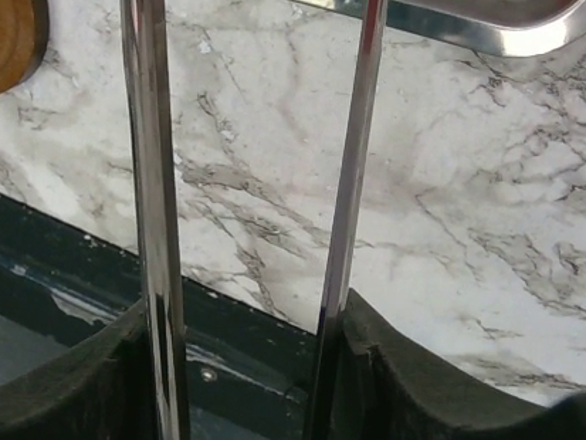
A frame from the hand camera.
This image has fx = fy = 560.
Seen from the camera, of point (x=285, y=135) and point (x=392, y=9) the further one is point (x=285, y=135).
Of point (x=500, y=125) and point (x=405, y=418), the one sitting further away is point (x=500, y=125).
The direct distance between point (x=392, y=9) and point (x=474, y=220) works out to 11.1 centimeters.
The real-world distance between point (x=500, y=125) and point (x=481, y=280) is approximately 8.8 centimeters.
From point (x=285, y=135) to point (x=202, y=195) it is 6.6 centimeters.
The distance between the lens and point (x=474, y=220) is 27.8 centimeters.
